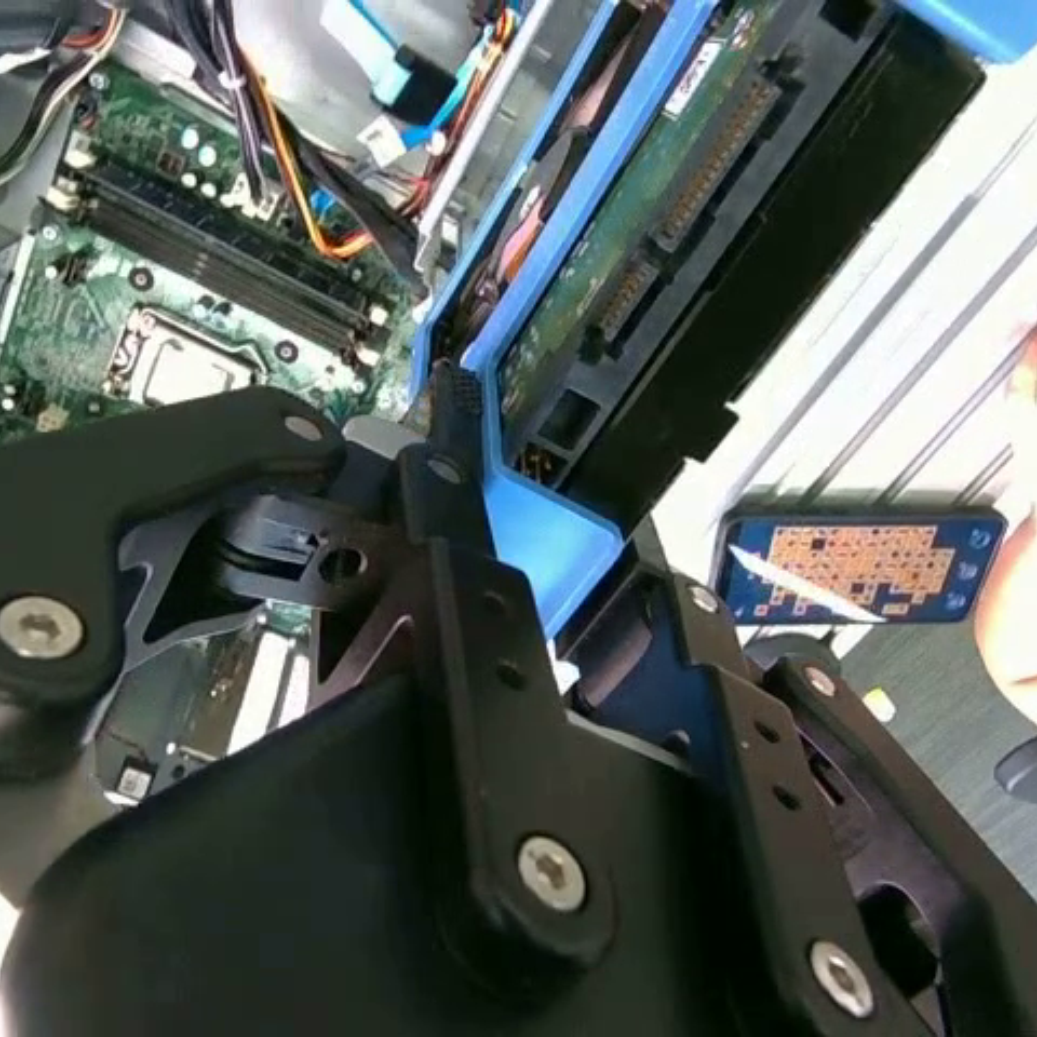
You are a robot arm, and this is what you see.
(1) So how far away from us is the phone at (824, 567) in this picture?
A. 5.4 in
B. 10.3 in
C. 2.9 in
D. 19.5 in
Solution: D.
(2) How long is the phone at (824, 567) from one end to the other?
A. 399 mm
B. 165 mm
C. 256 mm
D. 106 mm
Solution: B.
